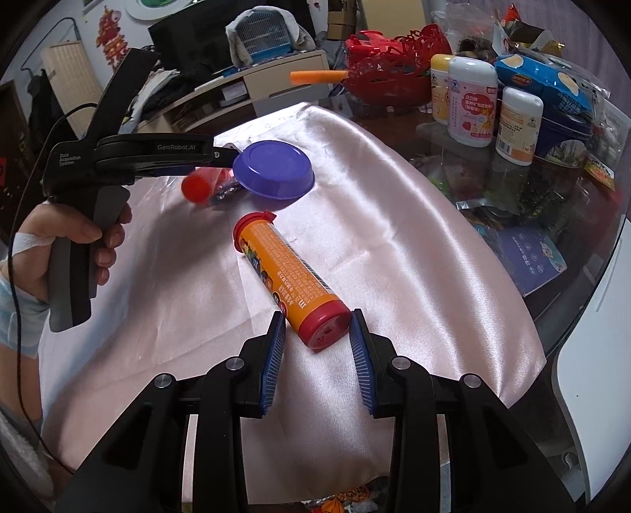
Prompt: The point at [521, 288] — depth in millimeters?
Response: From where the picture was taken, the point at [521, 288] is about 115 mm away.

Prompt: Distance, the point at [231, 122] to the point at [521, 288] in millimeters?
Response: Going straight from the point at [231, 122] to the point at [521, 288] covers 1674 mm.

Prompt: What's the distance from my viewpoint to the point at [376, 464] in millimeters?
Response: The distance from the camera to the point at [376, 464] is 77 mm.

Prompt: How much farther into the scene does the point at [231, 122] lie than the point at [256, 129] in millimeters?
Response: Measured from the camera, the point at [231, 122] sits behind the point at [256, 129] by 975 mm.

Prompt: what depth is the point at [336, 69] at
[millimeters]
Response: In camera coordinates, the point at [336, 69] has a depth of 1119 mm.

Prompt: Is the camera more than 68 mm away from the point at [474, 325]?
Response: Yes

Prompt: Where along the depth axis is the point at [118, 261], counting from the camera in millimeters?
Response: The depth of the point at [118, 261] is 226 mm.

